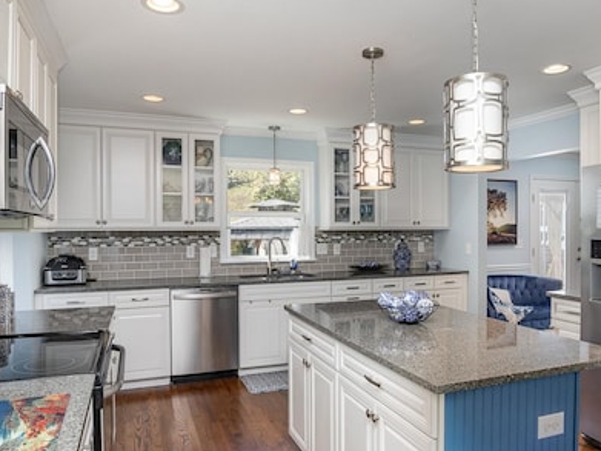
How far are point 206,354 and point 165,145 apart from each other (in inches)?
76.1

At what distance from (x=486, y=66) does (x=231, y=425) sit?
9.45 ft

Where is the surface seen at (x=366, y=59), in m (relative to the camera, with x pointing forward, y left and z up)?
(2.82, -0.39, 0.99)

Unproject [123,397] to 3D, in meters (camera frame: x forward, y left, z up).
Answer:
(3.90, 1.41, -1.37)

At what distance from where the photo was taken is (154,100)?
151 inches

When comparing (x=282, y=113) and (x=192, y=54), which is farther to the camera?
(x=282, y=113)

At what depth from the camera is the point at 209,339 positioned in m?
4.26

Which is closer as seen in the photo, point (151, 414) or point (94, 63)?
point (94, 63)

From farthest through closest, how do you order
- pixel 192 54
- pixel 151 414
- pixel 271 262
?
pixel 271 262, pixel 151 414, pixel 192 54

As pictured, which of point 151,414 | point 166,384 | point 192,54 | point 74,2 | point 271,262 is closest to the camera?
point 74,2

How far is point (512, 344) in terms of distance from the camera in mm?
1983

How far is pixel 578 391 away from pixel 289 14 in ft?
6.60

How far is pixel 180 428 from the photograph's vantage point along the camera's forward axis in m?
3.28

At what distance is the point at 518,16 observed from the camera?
2215 millimetres

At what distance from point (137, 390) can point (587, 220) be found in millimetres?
3640

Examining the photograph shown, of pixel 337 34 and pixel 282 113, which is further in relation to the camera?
pixel 282 113

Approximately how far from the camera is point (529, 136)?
4.33 m

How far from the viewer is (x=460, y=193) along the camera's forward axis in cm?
532

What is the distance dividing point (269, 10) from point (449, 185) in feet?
12.5

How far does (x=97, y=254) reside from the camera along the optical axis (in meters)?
4.49

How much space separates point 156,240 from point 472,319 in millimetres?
3189

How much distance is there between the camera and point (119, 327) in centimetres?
401

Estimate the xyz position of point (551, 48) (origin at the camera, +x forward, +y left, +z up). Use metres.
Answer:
(2.62, -1.40, 0.99)
